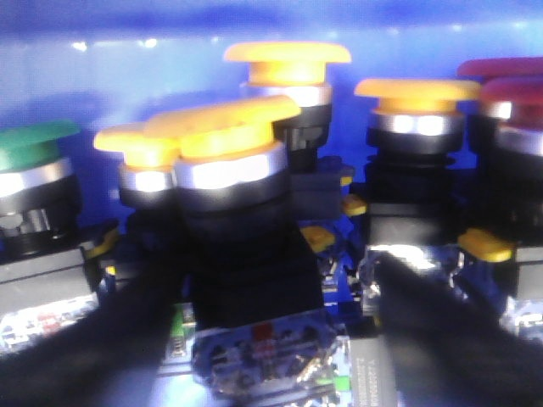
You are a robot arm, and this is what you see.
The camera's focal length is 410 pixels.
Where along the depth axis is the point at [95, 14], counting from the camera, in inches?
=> The depth is 5.9 in.
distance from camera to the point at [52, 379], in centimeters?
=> Approximately 6.5 cm.
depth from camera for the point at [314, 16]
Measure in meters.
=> Its depth is about 0.152 m.
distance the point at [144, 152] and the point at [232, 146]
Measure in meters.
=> My estimate is 0.036 m.
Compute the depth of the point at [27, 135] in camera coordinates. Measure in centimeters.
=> I'd estimate 11.5 cm.
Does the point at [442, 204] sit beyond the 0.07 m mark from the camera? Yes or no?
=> Yes
